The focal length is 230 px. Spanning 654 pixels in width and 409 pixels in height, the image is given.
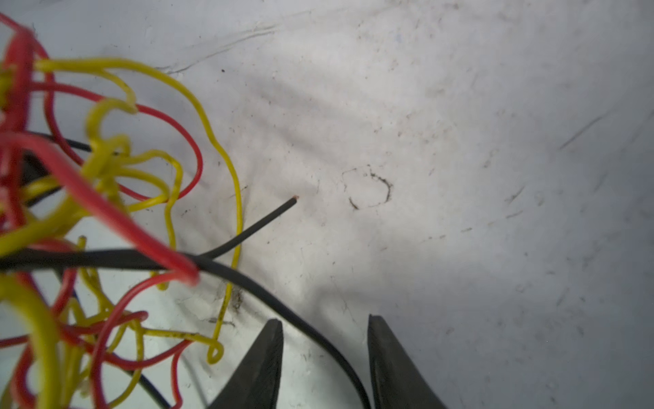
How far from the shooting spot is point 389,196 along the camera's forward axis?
0.106 metres

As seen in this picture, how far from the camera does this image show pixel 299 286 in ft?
0.374

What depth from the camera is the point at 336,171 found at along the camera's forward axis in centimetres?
11.5

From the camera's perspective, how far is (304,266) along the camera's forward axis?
0.115m

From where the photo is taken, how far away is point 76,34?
206 millimetres

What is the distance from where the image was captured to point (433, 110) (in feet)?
0.345

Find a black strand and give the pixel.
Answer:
(269, 297)

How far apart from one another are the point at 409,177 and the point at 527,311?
0.210 ft

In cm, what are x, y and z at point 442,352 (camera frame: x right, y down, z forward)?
(4.8, 5.8, 9.3)

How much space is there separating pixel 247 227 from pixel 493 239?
11.6 centimetres

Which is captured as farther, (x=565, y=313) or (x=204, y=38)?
(x=204, y=38)

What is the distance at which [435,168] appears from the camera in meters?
0.102

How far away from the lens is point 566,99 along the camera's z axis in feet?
0.297

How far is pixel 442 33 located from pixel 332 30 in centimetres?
5.6

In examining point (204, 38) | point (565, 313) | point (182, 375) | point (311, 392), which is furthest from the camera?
point (204, 38)

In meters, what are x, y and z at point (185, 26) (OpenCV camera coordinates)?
(-0.098, -0.114, 0.163)

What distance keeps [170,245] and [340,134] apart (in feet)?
0.396

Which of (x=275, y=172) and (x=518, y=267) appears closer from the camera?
(x=518, y=267)
